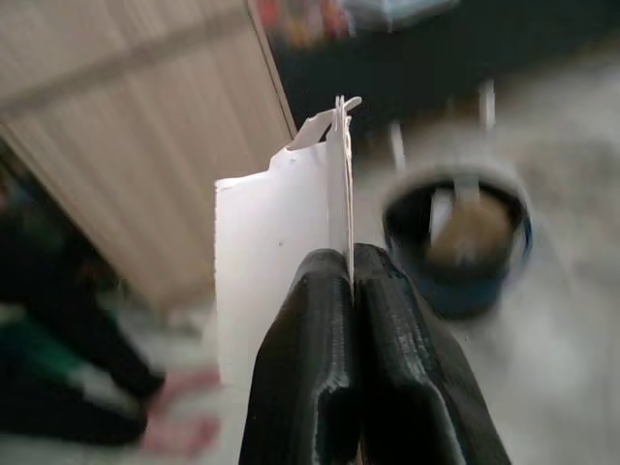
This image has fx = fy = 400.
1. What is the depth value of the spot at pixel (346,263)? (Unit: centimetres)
8.5 cm
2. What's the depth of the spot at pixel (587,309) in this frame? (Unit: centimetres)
87.0 cm
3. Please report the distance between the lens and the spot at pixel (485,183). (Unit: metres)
0.851 m
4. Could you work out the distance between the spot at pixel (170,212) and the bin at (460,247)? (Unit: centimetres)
73.2 cm
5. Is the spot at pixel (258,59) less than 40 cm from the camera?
no
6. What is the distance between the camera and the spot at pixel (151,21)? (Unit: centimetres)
80.2 cm
